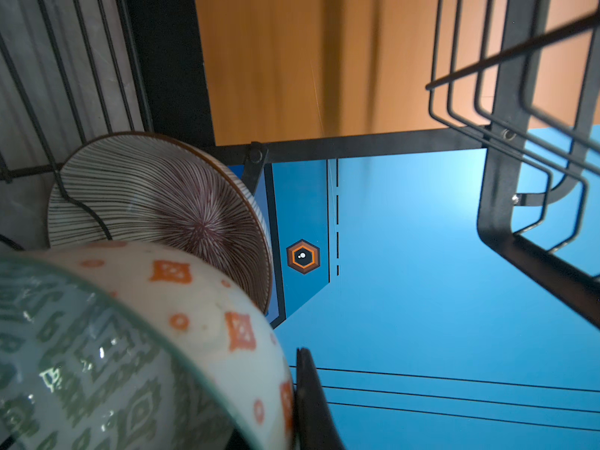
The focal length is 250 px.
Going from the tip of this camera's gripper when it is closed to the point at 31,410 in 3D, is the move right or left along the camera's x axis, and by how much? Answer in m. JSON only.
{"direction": "left", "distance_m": 0.089}

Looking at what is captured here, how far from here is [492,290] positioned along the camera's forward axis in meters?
0.326

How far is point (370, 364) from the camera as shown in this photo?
1.284 feet

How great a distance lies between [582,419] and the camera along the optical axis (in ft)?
1.257

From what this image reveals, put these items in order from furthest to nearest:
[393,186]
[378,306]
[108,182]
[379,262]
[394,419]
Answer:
[394,419] > [378,306] > [379,262] > [393,186] > [108,182]

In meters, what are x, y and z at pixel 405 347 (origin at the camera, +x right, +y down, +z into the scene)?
(0.149, 0.162, 0.372)

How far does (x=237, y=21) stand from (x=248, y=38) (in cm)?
1.0

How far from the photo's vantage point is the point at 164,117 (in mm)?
170

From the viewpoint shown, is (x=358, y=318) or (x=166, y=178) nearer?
(x=166, y=178)

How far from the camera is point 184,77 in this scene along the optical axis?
0.160 m

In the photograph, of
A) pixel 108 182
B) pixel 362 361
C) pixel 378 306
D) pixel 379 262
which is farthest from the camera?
pixel 362 361

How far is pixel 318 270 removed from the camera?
0.341 metres

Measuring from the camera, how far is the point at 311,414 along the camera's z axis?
0.065 m

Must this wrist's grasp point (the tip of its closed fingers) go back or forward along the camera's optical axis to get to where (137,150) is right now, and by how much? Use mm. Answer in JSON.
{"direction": "forward", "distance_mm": 22}

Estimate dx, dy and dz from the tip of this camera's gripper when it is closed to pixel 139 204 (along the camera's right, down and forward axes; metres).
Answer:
(-0.087, -0.059, 0.045)

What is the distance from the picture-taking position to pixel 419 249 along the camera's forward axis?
316mm

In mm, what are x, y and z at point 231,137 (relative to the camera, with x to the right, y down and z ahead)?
(-47, -57, 171)

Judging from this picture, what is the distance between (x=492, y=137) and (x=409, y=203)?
0.156m

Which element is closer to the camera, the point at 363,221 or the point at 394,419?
the point at 363,221

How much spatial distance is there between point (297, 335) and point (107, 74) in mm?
359

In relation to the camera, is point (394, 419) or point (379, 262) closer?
point (379, 262)

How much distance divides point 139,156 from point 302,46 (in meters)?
0.112

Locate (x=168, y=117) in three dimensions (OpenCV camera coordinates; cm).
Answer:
(-9.1, -7.0, 17.0)

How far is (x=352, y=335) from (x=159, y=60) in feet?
1.215

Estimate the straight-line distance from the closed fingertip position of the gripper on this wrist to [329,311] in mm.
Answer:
280

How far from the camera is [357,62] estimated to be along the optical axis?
15.2 cm

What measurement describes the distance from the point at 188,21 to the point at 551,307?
1.526 ft
